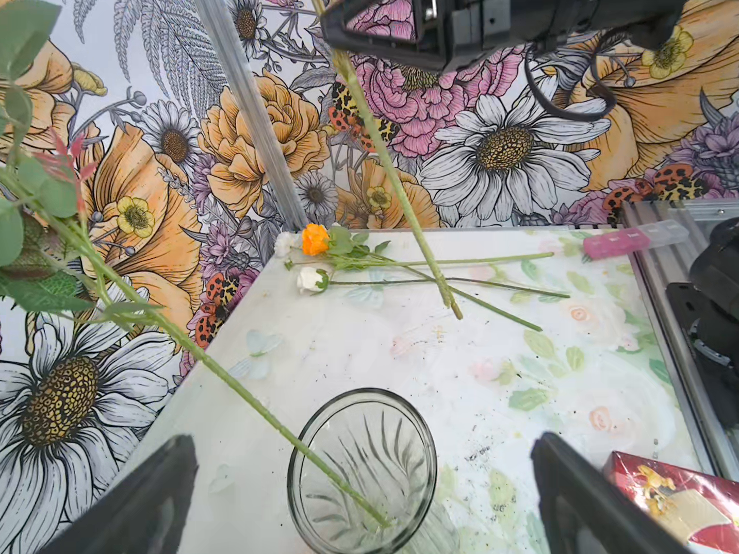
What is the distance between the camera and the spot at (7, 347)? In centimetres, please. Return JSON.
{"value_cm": 41.1}

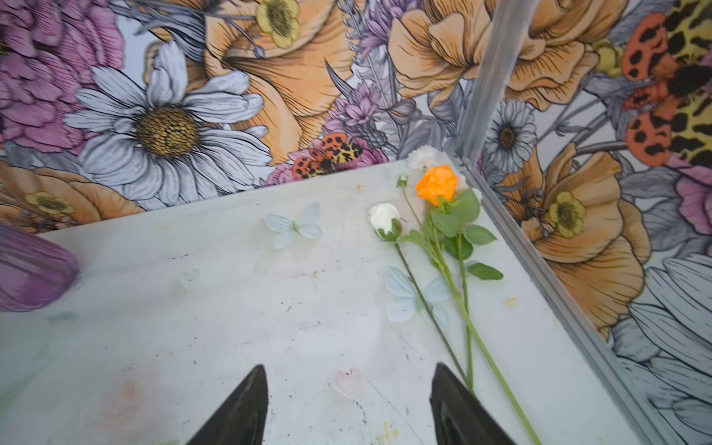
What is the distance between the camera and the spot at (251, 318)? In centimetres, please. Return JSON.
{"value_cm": 35.9}

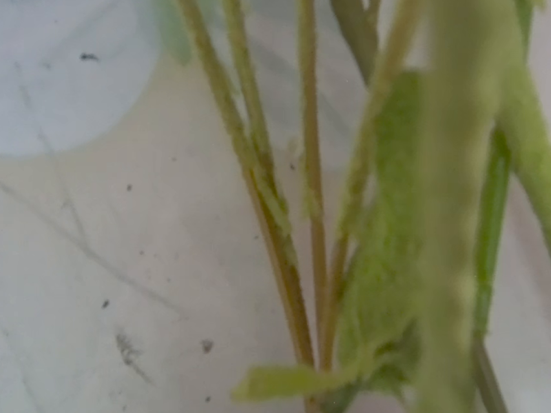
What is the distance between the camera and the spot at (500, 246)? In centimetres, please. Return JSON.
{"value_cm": 9.1}

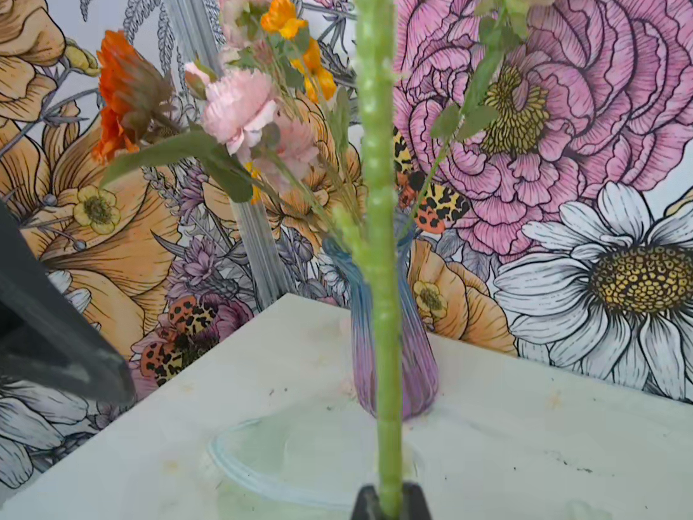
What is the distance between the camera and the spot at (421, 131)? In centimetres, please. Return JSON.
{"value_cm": 53.8}

